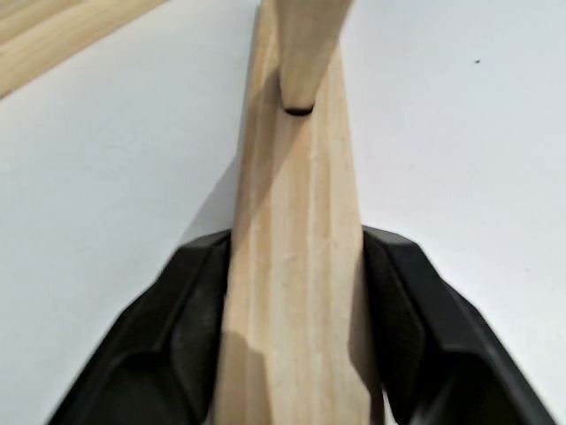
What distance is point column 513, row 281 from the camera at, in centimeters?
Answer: 8.8 centimeters
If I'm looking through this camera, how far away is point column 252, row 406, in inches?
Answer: 2.4 inches
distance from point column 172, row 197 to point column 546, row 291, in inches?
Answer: 5.3 inches
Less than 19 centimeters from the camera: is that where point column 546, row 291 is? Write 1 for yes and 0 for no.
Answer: 1
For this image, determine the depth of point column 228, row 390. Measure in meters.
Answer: 0.064 meters
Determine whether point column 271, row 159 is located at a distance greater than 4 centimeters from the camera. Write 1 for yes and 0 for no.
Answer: 1
